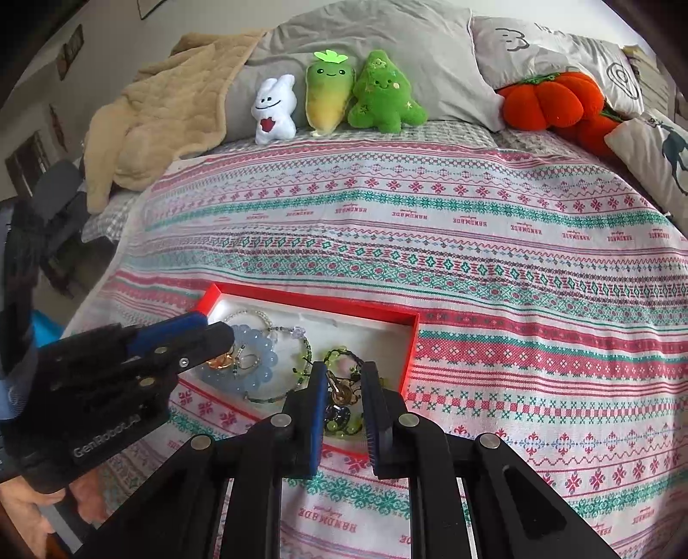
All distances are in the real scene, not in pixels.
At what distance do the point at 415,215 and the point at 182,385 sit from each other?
314 millimetres

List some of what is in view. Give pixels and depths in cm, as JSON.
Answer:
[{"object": "gold pendant", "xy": [342, 394], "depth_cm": 15.4}]

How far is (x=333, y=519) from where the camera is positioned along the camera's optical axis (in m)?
0.135

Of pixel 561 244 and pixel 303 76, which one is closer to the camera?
pixel 561 244

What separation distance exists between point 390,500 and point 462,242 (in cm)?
25.1

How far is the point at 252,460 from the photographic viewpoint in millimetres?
58

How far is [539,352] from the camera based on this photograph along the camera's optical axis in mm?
168

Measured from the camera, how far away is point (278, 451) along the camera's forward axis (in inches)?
2.63

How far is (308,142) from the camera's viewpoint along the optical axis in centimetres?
40.5

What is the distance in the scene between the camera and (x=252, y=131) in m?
0.597

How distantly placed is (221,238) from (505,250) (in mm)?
347

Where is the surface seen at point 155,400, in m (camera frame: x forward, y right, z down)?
(0.084, -0.079, 0.041)

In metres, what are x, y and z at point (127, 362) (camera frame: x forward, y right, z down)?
(0.090, -0.102, 0.028)

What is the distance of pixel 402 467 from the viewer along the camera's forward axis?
0.209 ft

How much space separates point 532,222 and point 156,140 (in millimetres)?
1021

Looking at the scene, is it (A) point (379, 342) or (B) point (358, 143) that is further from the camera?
(B) point (358, 143)

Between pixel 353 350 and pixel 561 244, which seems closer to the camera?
pixel 353 350

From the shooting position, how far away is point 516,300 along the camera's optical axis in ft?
0.673
